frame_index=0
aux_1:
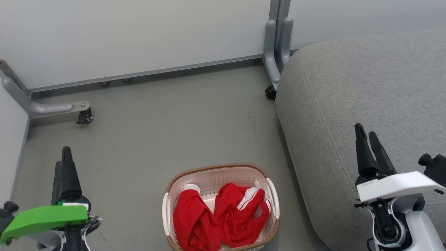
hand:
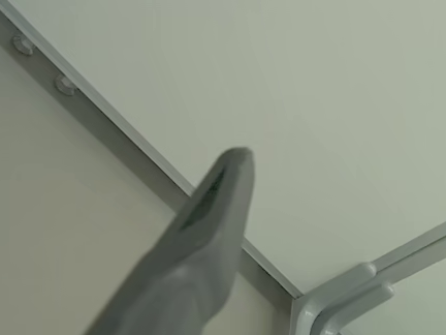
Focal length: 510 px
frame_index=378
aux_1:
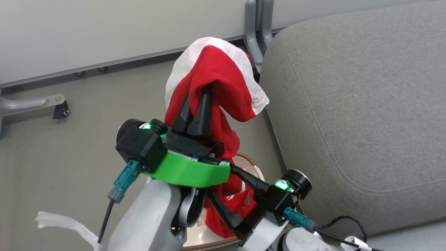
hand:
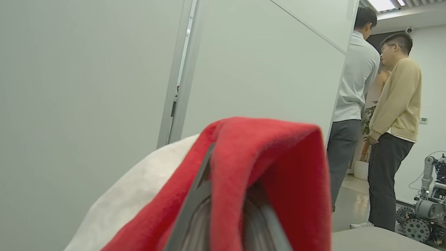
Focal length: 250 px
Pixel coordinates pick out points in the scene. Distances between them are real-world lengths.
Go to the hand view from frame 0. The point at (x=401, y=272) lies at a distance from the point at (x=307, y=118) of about 377mm.
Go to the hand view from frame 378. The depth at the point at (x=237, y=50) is 961mm.
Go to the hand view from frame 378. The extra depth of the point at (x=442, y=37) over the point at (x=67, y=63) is 2900mm.
